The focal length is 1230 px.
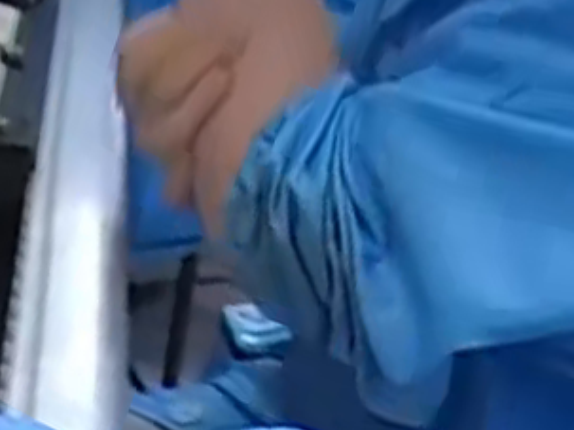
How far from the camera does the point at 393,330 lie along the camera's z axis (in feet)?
1.659

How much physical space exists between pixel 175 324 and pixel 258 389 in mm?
828

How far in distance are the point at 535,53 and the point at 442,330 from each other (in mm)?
111

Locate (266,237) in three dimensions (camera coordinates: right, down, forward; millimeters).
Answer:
(-9, 10, 547)

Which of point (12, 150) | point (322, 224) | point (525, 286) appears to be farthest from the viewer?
point (12, 150)

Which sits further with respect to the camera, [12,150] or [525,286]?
[12,150]

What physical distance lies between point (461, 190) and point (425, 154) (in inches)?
0.83

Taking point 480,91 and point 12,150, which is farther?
point 12,150

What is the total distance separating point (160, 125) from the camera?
0.586 m

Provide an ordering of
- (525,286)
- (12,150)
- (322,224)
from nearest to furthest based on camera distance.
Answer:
(525,286) → (322,224) → (12,150)

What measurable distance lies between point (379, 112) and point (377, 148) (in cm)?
2.3

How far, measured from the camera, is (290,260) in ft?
1.787

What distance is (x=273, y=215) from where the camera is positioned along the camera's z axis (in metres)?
0.536

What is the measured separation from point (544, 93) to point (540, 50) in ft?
0.061

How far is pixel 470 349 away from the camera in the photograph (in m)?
0.481

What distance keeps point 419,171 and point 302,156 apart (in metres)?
0.053

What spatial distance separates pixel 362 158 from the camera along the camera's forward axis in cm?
51.4

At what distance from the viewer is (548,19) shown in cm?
49.8

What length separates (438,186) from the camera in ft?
1.631

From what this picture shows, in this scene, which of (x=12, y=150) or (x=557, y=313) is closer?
(x=557, y=313)

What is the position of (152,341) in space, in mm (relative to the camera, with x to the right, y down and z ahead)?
(-178, 168, 1623)

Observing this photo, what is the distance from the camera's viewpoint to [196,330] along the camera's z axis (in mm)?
1598

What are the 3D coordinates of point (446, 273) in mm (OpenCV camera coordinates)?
(62, 23, 495)
